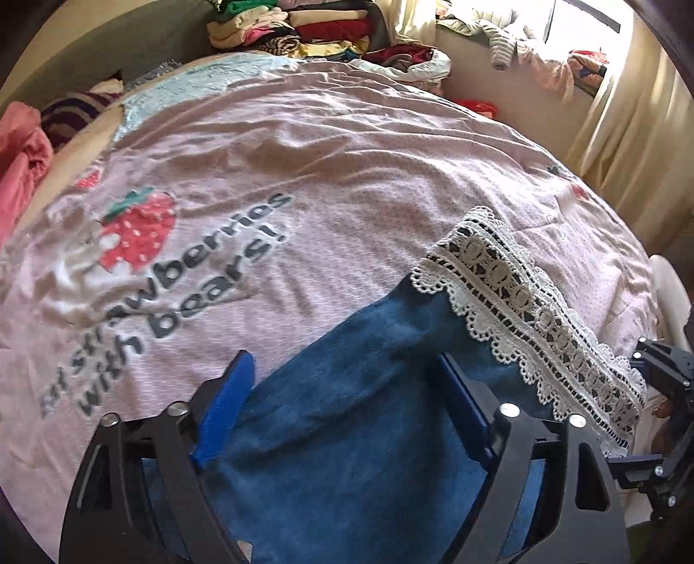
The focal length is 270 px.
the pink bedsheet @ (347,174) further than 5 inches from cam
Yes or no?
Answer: Yes
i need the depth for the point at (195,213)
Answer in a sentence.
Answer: The range from the camera to the point at (195,213) is 7.1 inches.
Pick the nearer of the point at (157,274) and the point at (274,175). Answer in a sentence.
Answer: Measured from the camera, the closer of the point at (157,274) and the point at (274,175) is the point at (157,274).
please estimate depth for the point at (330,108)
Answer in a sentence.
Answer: The camera's distance to the point at (330,108) comes out to 11.0 inches.
